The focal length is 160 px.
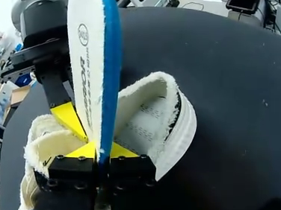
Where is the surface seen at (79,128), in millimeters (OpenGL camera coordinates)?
(-48, -20, -119)

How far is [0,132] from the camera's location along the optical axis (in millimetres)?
2488

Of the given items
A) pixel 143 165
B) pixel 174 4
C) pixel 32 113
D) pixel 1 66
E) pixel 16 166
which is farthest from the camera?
pixel 1 66

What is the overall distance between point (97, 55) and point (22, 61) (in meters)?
0.112

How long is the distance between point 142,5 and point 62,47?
1.463m

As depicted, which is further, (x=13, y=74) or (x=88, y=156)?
(x=13, y=74)

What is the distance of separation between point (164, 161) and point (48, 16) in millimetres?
191

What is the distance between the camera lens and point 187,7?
145.4cm

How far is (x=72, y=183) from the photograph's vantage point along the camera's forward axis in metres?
0.076

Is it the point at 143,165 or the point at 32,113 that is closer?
the point at 143,165

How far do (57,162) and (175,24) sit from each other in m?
0.257

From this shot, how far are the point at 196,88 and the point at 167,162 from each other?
3.60 inches

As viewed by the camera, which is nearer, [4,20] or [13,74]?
[13,74]

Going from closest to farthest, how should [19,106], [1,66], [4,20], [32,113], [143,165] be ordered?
[143,165]
[32,113]
[19,106]
[4,20]
[1,66]

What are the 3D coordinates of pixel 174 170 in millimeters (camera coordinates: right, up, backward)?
(36, -64, -144)

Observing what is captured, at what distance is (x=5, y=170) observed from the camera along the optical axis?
1.076 ft

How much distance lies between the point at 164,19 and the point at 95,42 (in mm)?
238

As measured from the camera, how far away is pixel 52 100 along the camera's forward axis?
0.405 ft

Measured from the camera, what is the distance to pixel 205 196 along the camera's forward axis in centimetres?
11.6

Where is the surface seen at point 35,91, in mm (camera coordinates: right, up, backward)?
(-368, 42, -469)

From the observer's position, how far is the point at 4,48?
3030mm

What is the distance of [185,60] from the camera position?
197 mm

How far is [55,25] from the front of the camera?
0.135 meters
